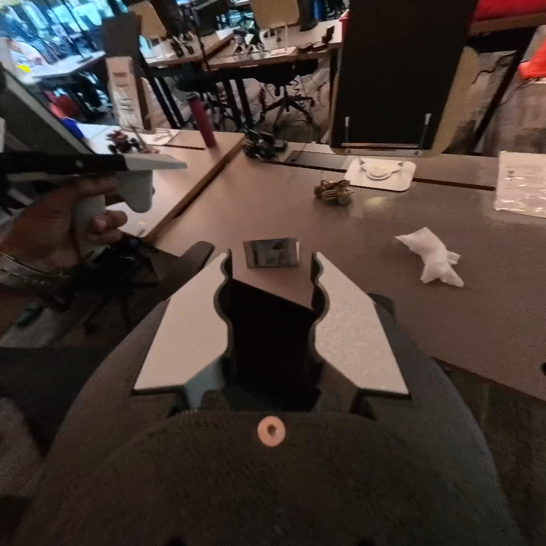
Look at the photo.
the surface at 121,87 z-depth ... 118.5 centimetres
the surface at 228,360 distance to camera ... 7.1 centimetres
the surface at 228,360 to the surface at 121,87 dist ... 167.5 centimetres
